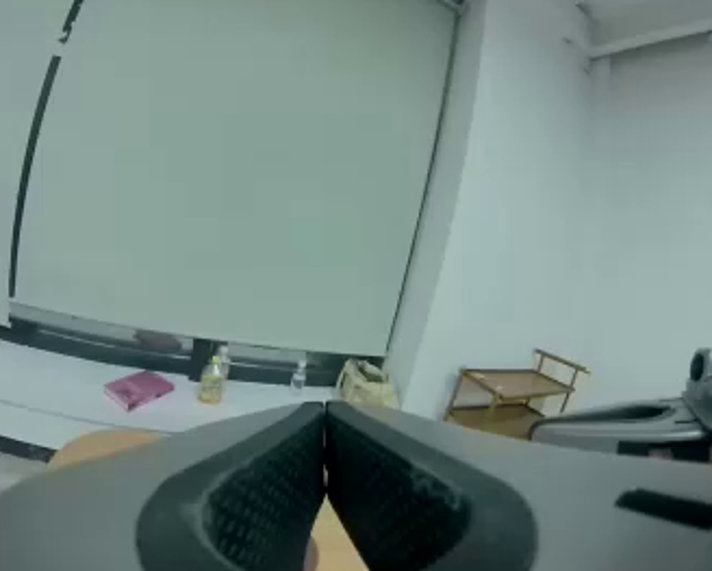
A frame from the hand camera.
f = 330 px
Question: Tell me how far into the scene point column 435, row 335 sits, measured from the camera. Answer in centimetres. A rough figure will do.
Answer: Approx. 155 centimetres.

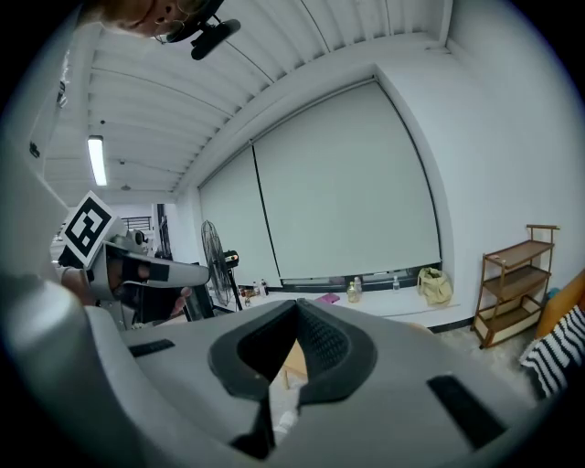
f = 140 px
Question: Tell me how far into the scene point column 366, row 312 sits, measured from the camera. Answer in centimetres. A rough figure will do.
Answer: Approx. 102 centimetres.

